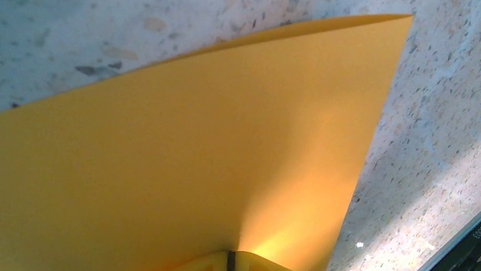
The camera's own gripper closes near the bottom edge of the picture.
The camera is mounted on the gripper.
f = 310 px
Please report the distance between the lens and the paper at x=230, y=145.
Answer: 6.8 centimetres
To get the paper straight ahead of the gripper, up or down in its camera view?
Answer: up
